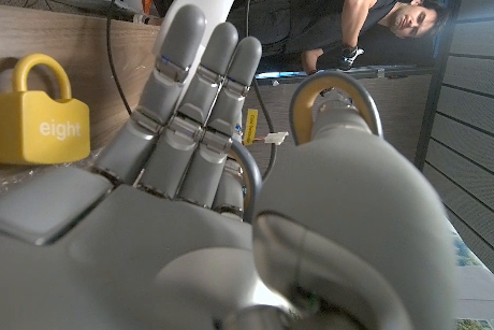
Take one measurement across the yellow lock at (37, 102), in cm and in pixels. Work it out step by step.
Real span ≈ 7.8 cm
Edges: (35, 54), (40, 163)
Apparent span = √((40 − 35)² + (163 − 54)²) = 109 px
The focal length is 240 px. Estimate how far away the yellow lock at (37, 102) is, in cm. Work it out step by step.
Distance from the camera = focal length × real span / apparent span = 240 × 7.8 / 109 = 17.2 cm
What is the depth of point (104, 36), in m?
0.291
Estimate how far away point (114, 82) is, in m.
0.310
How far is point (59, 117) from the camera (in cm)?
19.0
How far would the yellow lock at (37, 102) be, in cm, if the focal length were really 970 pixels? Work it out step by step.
Distance from the camera = focal length × real span / apparent span = 970 × 7.8 / 109 = 69.4 cm
